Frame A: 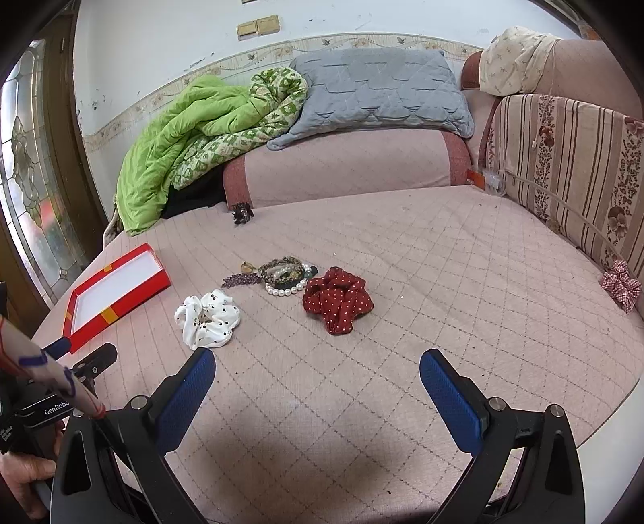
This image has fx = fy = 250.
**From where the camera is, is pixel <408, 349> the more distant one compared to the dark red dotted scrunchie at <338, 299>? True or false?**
false

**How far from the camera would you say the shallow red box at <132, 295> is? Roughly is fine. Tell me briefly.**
About 342 mm.

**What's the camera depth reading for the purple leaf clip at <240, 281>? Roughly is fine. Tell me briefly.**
Estimated at 376 mm.

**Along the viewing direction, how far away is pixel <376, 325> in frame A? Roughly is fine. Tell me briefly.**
It's about 268 mm away.

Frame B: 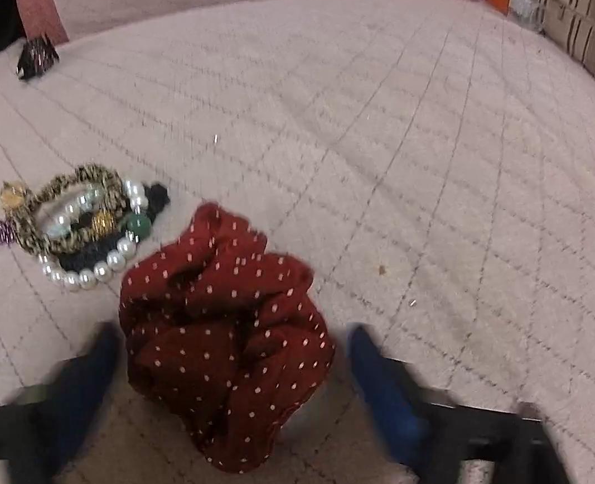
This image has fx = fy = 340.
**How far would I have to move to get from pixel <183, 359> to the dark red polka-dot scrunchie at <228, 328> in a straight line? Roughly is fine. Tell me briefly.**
~18 mm

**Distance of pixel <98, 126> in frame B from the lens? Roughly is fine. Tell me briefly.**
Its depth is about 216 mm.

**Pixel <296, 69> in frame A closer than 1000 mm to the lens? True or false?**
true

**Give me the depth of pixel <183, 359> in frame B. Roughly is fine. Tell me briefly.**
96 mm or so.

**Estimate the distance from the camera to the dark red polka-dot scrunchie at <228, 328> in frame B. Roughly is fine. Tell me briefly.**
Around 106 mm.

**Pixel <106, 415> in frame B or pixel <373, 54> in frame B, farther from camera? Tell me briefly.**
pixel <373, 54> in frame B

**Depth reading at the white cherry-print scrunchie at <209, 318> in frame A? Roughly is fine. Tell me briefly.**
281 mm, roughly.

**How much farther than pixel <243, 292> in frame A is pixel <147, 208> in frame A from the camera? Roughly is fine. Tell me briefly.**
My estimate is 315 mm.

